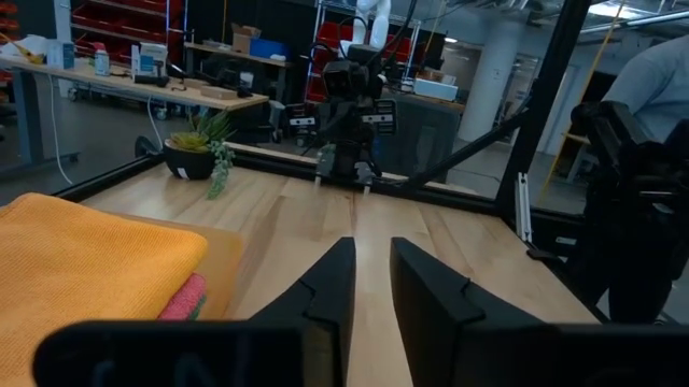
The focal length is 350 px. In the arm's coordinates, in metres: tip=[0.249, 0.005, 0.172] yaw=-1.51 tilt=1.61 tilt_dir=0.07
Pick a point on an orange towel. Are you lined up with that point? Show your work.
Orange towel: pixel (94, 264)
Spot straight below the gripper: below the picture
Gap right in the picture ≈ -0.174 m
Gap up in the picture ≈ 0.122 m
Picture right, in the arm's axes = (cos(yaw), sin(yaw)) = (cos(-1.51), sin(-1.51)) = (0.061, -0.998)
Picture up, in the arm's axes = (-sin(yaw), cos(yaw)) = (0.998, 0.061)
Move = gap right × picture right + gap up × picture up = -0.174 × (0.061, -0.998) + 0.122 × (0.998, 0.061) = (0.111, 0.181) m
New position = tip + move = (0.249, 0.005) + (0.111, 0.181) = (0.360, 0.186) m
Length of the move = √(0.111² + 0.181²) = 0.212 m
Lined up (within 0.02 m)? 0.212 ≥ 0.02, so no
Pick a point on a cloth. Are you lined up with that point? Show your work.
Cloth: pixel (185, 300)
Spot straight below the gripper: below the picture
Gap right in the picture ≈ -0.109 m
Gap up in the picture ≈ 0.128 m
Picture right, in the arm's axes = (cos(yaw), sin(yaw)) = (cos(-1.51), sin(-1.51)) = (0.061, -0.998)
Picture up, in the arm's axes = (-sin(yaw), cos(yaw)) = (0.998, 0.061)
Move = gap right × picture right + gap up × picture up = -0.109 × (0.061, -0.998) + 0.128 × (0.998, 0.061) = (0.121, 0.117) m
New position = tip + move = (0.249, 0.005) + (0.121, 0.117) = (0.370, 0.122) m
Length of the move = √(0.121² + 0.117²) = 0.168 m
Lined up (within 0.02 m)? 0.168 ≥ 0.02, so no
